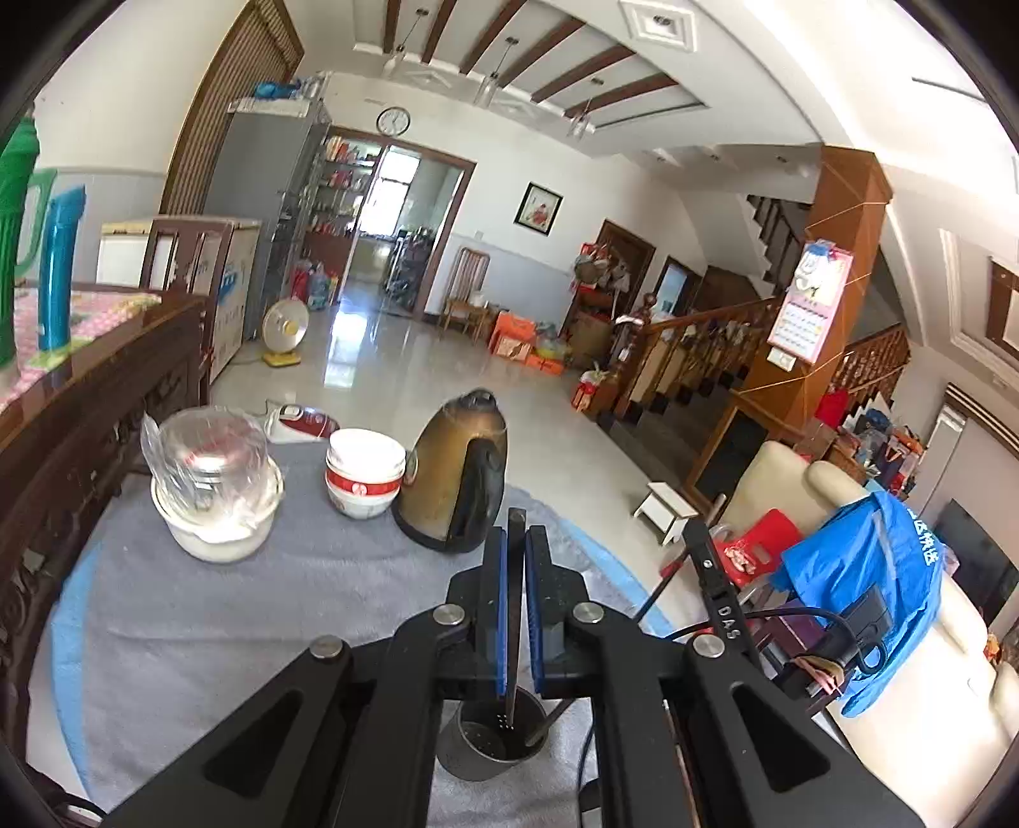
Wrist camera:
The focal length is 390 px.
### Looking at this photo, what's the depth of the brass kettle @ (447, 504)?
535mm

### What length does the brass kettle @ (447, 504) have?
245mm

